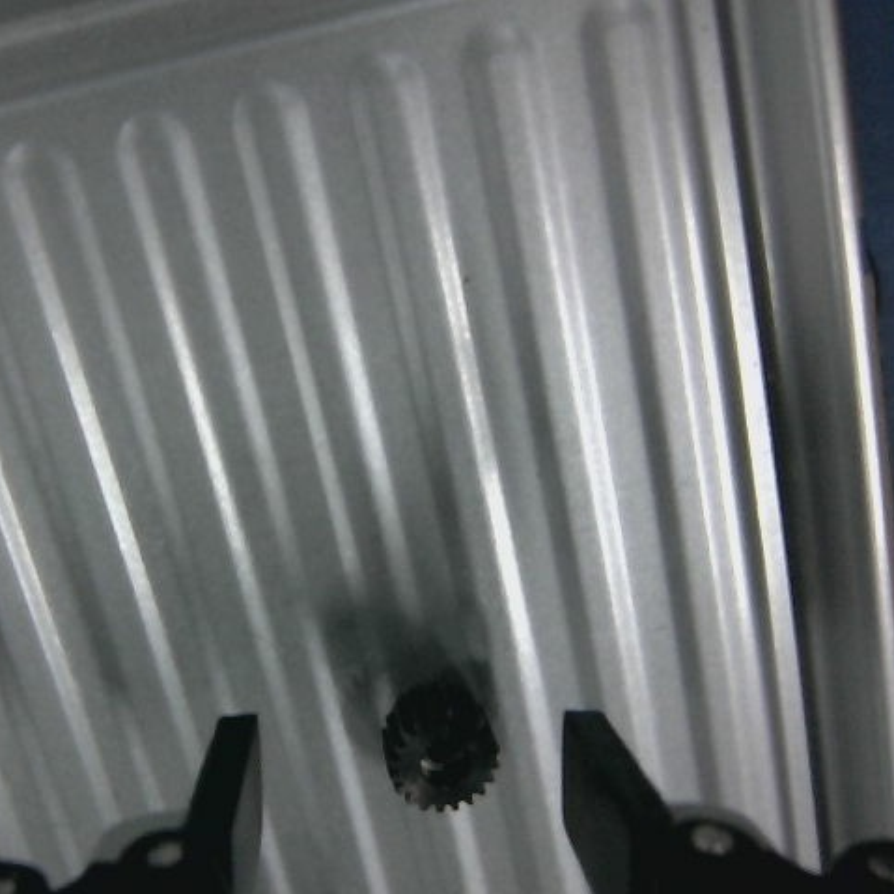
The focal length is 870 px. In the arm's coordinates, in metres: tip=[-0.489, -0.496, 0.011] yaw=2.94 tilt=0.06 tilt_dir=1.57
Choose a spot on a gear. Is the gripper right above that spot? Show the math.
Gear: pixel (439, 740)
Where the gripper would land: (407, 748)
Offset right in the image ≈ 0.006 m
Offset up in the image ≈ 0.000 m
Image right, in the arm's axes = (cos(yaw), sin(yaw)) = (cos(2.94), sin(2.94)) = (-0.980, 0.200)
Image up, in the arm's axes = (-sin(yaw), cos(yaw)) = (-0.200, -0.980)
Move = offset right · image right + offset up · image up = 0.006 · (-0.980, 0.200) + 0.000 · (-0.200, -0.980) = (-0.006, 0.001) m
New position = tip + move = (-0.489, -0.496) + (-0.006, 0.001) = (-0.495, -0.495) m
Distance to move = √((-0.006)² + 0.001²) = 0.006 m
Lined up (within 0.02 m)? 0.006 < 0.02, so yes
